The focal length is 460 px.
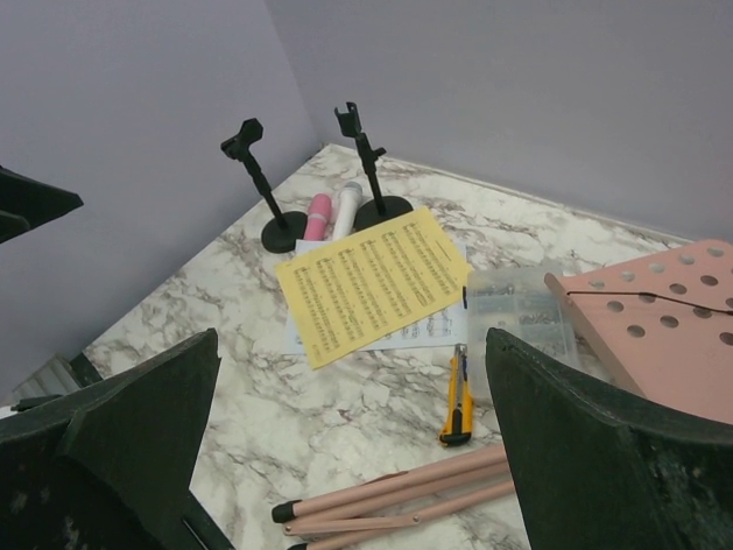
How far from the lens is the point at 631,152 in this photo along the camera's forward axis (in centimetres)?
65.1

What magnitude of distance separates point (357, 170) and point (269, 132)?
0.223 metres

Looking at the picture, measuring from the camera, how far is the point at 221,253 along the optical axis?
0.946m

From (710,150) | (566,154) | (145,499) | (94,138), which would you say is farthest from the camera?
(94,138)

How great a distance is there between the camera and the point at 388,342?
2.275 feet

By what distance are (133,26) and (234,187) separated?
13.86 inches

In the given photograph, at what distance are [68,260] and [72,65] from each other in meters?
0.329

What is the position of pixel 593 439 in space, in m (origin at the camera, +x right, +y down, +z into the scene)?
(0.039, 0.028, 0.077)

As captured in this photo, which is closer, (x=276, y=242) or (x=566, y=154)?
(x=566, y=154)

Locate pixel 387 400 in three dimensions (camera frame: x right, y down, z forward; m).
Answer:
(0.029, 0.173, 0.630)

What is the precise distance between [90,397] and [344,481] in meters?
0.534

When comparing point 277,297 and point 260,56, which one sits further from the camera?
point 260,56

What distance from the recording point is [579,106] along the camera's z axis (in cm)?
65.5

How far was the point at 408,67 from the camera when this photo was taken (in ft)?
2.674

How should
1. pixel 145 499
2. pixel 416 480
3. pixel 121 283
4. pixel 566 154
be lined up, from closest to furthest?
pixel 145 499
pixel 416 480
pixel 566 154
pixel 121 283

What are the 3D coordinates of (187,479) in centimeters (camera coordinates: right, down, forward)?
(-4.9, 5.5, 12.2)

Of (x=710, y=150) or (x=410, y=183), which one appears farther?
(x=410, y=183)

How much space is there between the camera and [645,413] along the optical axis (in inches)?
3.03

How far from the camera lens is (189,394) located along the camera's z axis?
0.406ft

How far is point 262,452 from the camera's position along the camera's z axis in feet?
2.054

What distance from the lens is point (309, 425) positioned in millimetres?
635

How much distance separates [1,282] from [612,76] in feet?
3.232

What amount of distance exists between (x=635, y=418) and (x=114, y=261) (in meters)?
0.967
